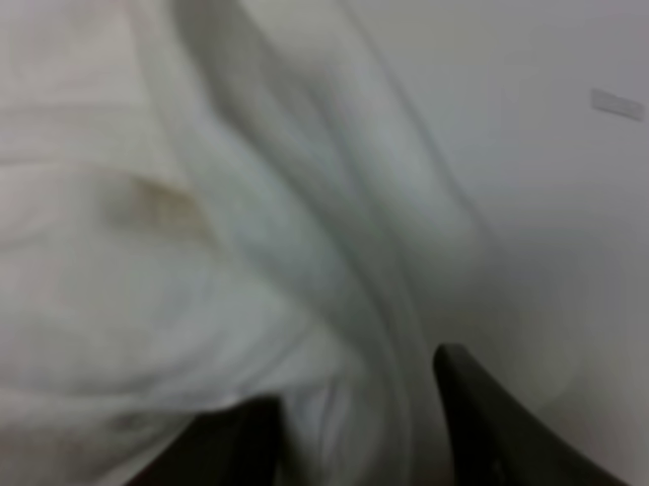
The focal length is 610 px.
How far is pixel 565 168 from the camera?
0.254m

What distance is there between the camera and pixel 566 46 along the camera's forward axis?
0.879 feet

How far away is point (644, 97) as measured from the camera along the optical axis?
0.274 metres

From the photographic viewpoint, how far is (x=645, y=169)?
26.5 cm

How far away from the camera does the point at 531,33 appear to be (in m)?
0.264
